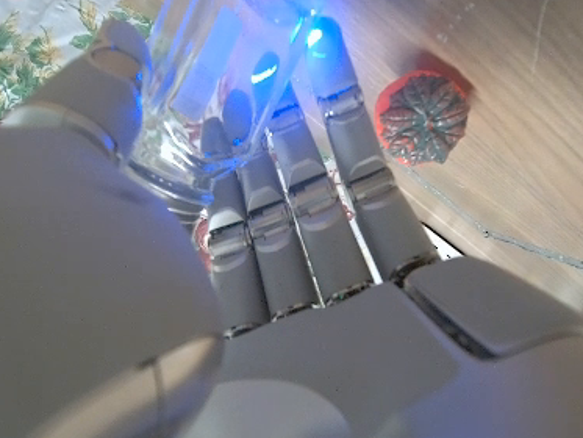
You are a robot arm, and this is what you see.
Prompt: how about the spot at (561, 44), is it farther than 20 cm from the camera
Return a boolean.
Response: False

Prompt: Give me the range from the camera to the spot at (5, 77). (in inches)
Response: About 19.8 in

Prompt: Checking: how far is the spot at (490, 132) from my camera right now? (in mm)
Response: About 188 mm

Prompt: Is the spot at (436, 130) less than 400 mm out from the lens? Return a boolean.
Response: True

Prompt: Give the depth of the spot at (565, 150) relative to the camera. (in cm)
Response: About 16.0 cm

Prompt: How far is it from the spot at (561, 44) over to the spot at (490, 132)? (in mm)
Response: About 79 mm

